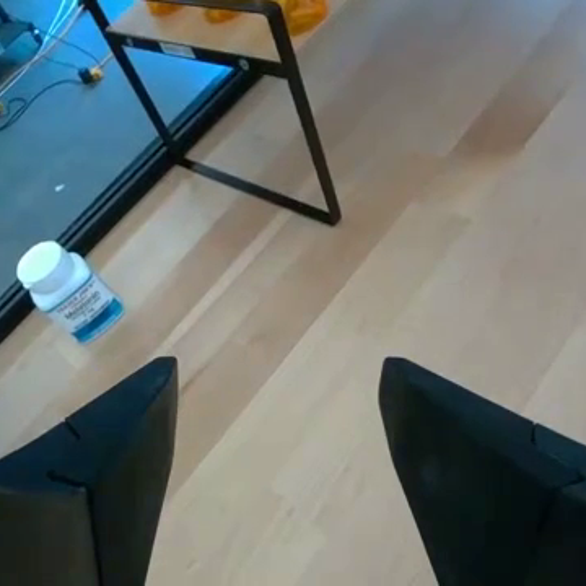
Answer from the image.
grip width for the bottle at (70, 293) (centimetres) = 4.9
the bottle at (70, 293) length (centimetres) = 8.8
